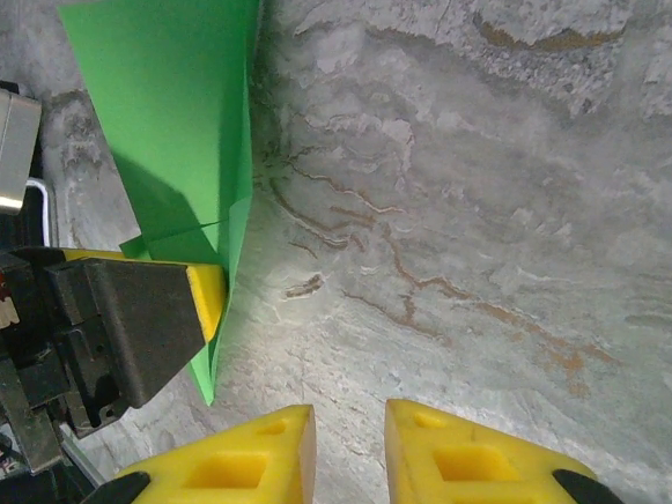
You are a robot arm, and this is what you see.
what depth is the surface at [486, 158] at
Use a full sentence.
The camera is separated from the surface at [486, 158] by 12.7 centimetres.

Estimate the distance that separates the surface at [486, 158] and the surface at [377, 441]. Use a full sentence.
A straight line from the surface at [486, 158] to the surface at [377, 441] would be 10.5 centimetres long.

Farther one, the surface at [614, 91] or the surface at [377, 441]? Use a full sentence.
Comparing the surface at [614, 91] with the surface at [377, 441], the object at greater depth is the surface at [377, 441].

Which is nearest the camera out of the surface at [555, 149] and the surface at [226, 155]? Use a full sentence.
Looking at the surface at [555, 149] and the surface at [226, 155], what sits nearer the lens is the surface at [555, 149].

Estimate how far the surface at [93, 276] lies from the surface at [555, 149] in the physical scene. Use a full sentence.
From the surface at [555, 149] to the surface at [93, 276] it is 15.7 centimetres.

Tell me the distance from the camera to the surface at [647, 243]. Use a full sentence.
The photo places the surface at [647, 243] at a depth of 10.1 centimetres.

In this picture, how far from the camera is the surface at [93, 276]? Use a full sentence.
From where the picture was taken, the surface at [93, 276] is about 16.5 centimetres away.

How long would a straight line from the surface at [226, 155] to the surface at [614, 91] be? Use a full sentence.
The vector from the surface at [226, 155] to the surface at [614, 91] has a length of 14.9 centimetres.

